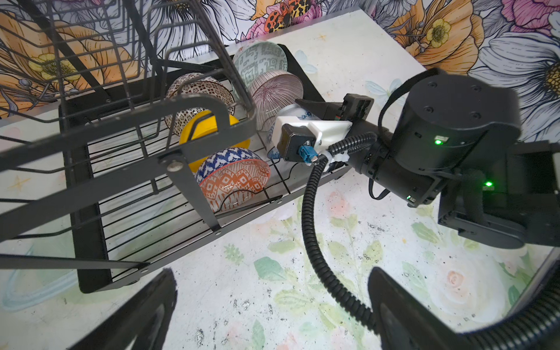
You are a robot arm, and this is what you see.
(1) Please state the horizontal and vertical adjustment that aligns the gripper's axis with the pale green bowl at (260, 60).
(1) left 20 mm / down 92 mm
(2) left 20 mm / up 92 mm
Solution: (2) left 20 mm / up 92 mm
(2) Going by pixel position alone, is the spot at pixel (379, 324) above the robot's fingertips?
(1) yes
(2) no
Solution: (2) no
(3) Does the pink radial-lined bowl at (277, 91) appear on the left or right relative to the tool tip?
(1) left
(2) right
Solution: (2) right
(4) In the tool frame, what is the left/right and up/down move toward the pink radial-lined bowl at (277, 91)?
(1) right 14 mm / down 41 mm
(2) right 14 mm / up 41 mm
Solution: (2) right 14 mm / up 41 mm
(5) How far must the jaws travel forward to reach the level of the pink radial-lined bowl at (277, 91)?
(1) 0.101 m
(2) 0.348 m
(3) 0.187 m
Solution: (2) 0.348 m
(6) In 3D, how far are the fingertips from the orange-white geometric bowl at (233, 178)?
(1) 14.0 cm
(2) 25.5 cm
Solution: (2) 25.5 cm
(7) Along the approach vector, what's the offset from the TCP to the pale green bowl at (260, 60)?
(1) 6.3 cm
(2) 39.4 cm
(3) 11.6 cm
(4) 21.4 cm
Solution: (2) 39.4 cm
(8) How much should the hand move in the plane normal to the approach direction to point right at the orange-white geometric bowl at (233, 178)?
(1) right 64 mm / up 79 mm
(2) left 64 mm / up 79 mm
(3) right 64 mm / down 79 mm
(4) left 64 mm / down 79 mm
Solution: (4) left 64 mm / down 79 mm
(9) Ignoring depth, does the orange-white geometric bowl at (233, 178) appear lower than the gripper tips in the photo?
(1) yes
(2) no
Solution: (2) no
